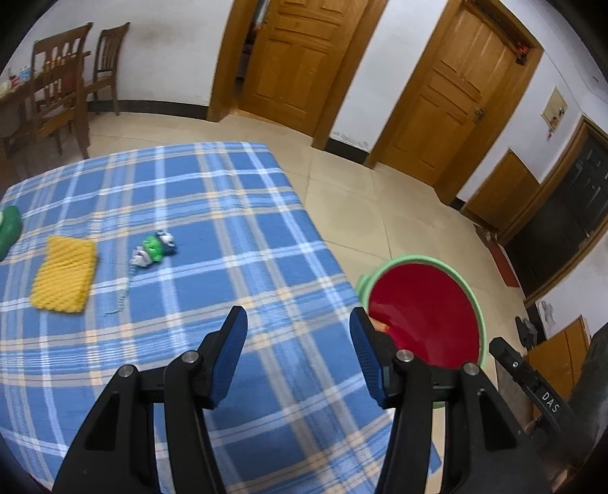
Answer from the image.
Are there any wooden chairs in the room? Yes, in the background.
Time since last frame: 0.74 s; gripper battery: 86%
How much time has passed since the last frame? 0.74 s have passed since the last frame.
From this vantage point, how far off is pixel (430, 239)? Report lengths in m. approx. 1.43 m
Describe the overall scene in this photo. A black two-fingered gripper reaches over a surface covered with blue and white plaid fabric, where a yellow textured cloth and a small green and grey item with a string lie. Beside it is a round container with a red inside and a pale green rim. Behind are a tiled floor, white walls, brown doors and wooden chairs.
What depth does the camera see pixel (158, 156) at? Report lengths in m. approx. 0.29 m
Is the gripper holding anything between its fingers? No, nothing is held between the gripper's fingers.
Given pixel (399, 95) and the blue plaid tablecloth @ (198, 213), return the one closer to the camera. the blue plaid tablecloth @ (198, 213)
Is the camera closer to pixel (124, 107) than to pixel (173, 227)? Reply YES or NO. NO
